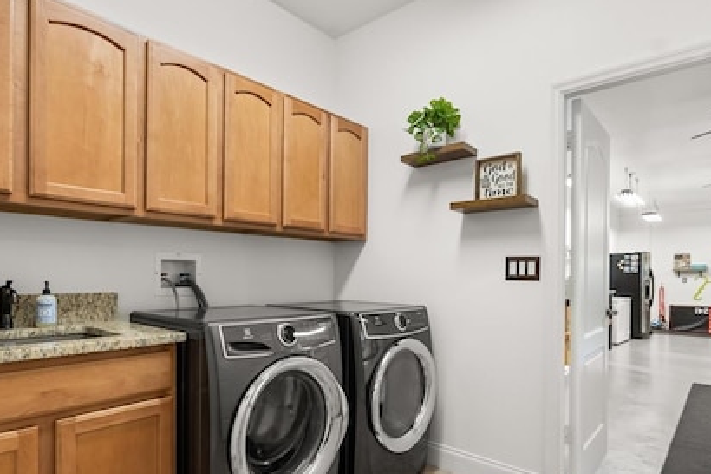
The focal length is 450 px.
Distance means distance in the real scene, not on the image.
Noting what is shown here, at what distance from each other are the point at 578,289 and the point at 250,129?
189 centimetres

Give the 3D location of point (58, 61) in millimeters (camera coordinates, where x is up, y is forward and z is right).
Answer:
(637, 1646, -1098)

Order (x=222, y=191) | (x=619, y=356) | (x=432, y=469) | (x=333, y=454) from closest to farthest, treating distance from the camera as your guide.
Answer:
(x=333, y=454), (x=222, y=191), (x=432, y=469), (x=619, y=356)

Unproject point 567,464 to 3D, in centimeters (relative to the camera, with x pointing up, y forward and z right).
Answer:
(-116, 230, 106)

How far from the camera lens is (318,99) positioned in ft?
10.7

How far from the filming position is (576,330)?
241 cm

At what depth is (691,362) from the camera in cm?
646

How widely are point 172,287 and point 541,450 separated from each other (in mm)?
2062

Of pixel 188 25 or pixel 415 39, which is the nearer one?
pixel 188 25

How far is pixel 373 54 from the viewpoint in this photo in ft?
10.4

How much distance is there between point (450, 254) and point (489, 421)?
0.94 metres

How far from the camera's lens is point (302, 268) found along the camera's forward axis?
120 inches

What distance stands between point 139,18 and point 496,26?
186 cm

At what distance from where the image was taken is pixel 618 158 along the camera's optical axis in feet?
19.4

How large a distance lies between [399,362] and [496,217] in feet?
3.07

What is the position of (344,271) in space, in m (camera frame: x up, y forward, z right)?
(-0.26, 3.21, -0.09)

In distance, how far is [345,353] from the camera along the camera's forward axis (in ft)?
6.98

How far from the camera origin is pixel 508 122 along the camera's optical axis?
2554 mm

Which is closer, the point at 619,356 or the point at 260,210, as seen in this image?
the point at 260,210

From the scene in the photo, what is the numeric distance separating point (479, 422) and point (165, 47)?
2422 mm

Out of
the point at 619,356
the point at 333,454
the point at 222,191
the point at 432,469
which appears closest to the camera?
the point at 333,454

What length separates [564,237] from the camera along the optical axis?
92.6 inches

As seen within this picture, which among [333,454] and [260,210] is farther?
[260,210]
